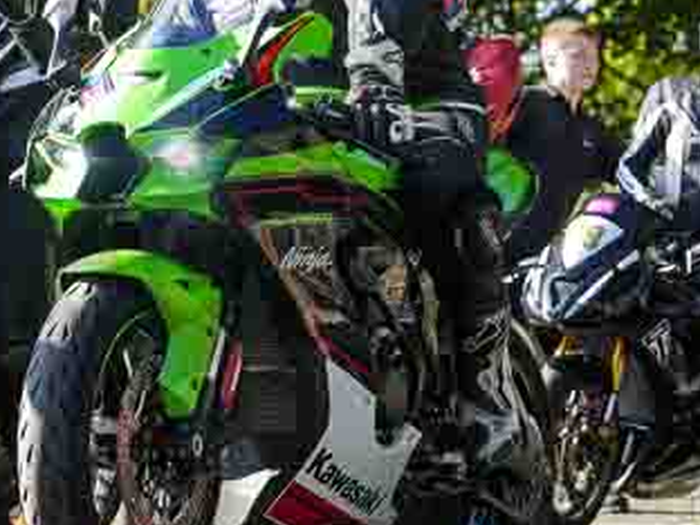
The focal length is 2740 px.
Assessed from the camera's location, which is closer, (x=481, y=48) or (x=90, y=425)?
(x=90, y=425)

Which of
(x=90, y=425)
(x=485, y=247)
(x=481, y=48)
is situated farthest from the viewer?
(x=481, y=48)

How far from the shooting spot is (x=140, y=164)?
6089 mm

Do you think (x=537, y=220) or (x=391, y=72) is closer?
(x=391, y=72)

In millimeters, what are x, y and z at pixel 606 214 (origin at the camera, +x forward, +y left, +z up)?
(10535, -986, 185)

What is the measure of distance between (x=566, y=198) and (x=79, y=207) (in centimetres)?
618

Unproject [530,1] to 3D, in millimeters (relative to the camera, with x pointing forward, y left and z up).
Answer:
(23712, -1566, 2264)

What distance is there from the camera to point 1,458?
24.3ft

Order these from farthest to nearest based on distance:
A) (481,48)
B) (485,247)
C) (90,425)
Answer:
1. (481,48)
2. (485,247)
3. (90,425)

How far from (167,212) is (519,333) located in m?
1.70

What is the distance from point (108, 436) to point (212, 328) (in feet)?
1.25

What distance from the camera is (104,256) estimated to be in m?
6.01

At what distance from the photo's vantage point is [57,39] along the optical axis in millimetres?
7704

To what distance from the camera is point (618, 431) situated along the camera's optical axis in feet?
34.7

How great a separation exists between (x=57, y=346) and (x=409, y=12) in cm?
130

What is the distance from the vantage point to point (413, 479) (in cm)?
694

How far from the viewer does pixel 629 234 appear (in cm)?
1047

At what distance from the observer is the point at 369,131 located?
20.7ft

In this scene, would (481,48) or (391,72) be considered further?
(481,48)

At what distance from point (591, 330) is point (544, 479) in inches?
120

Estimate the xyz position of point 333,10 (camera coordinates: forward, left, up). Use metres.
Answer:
(6.82, 0.04, 0.63)

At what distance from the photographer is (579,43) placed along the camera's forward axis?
12.3 m

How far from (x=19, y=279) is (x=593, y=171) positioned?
211 inches
